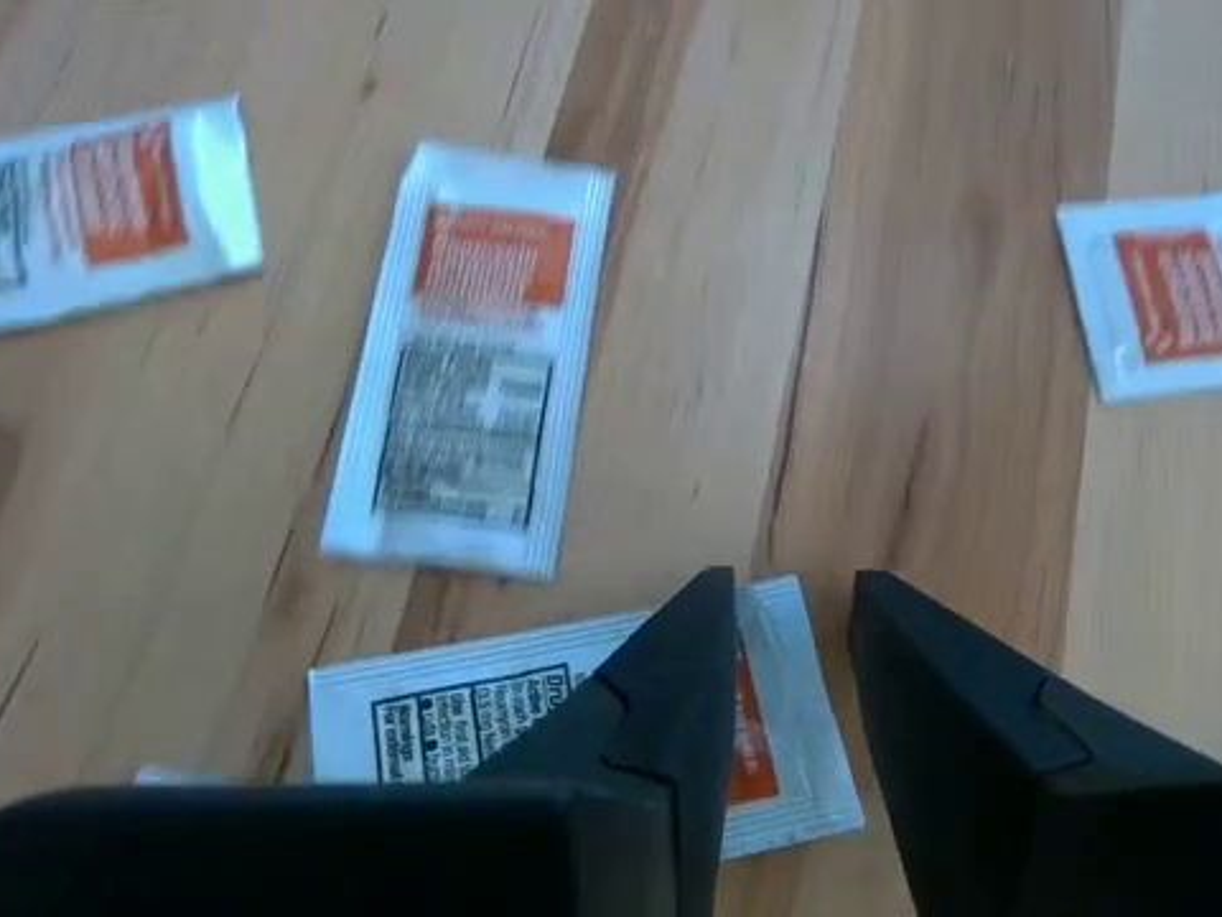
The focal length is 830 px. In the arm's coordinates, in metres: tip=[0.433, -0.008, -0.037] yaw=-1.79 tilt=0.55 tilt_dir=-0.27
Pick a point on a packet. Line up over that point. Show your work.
Packet: pixel (477, 724)
Where the gripper would land: (799, 603)
Error right in the picture ≈ -0.042 m
Error up in the picture ≈ -0.015 m
Picture right, in the arm's axes = (cos(yaw), sin(yaw)) = (cos(-1.79), sin(-1.79)) = (-0.217, -0.976)
Picture up, in the arm's axes = (-sin(yaw), cos(yaw)) = (0.976, -0.217)
Move = error right × picture right + error up × picture up = -0.042 × (-0.217, -0.976) + (-0.015) × (0.976, -0.217) = (-0.006, 0.044) m
New position = tip + move = (0.433, -0.008) + (-0.006, 0.044) = (0.427, 0.036) m
Length of the move = √((-0.006)² + 0.044²) = 0.044 m
Lined up to begin with (within 0.02 m)? 0.044 ≥ 0.02, so no
